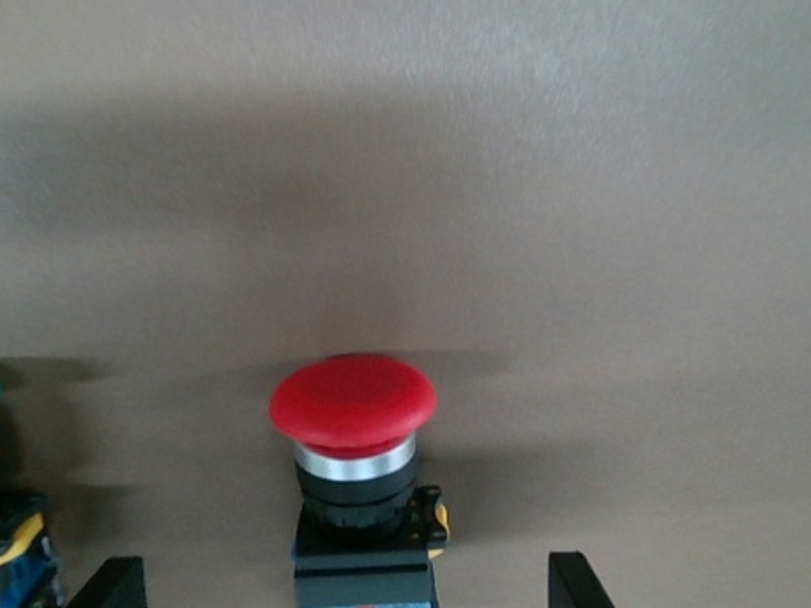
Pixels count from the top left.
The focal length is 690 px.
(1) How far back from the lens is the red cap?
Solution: 159 millimetres
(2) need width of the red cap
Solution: 39 millimetres
